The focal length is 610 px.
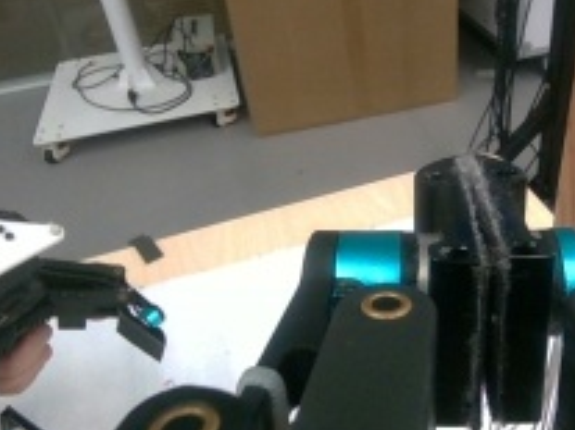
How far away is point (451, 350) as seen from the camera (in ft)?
0.27

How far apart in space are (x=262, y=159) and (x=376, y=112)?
1.446 ft

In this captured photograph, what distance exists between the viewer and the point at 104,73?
2434mm

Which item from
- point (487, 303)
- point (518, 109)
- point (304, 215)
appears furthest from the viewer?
point (518, 109)

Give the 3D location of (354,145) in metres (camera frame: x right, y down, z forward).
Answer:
(0.219, -0.225, 1.945)

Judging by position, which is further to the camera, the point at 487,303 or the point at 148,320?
the point at 148,320

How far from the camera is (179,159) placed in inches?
80.03

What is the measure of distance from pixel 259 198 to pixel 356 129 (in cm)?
44.9

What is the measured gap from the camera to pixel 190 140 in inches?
83.29

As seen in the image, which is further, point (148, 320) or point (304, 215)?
point (304, 215)

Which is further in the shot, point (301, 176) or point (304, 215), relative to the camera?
point (301, 176)

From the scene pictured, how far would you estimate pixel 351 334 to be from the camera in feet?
0.21

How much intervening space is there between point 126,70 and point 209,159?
536 mm

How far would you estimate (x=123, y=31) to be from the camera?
7.129 ft

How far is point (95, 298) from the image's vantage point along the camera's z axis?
1.468ft

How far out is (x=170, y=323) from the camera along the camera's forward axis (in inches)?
24.17

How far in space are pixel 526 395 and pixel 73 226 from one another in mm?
1874

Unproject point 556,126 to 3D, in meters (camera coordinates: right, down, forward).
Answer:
(0.669, -0.221, 1.406)

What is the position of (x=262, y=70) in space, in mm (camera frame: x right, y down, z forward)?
(-73, -460, 1946)

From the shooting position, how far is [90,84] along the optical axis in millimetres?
2378

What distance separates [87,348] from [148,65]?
185.2 centimetres

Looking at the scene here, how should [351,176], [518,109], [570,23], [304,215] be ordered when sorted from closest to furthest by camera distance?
[304,215] → [570,23] → [351,176] → [518,109]

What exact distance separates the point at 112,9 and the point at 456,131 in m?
1.22
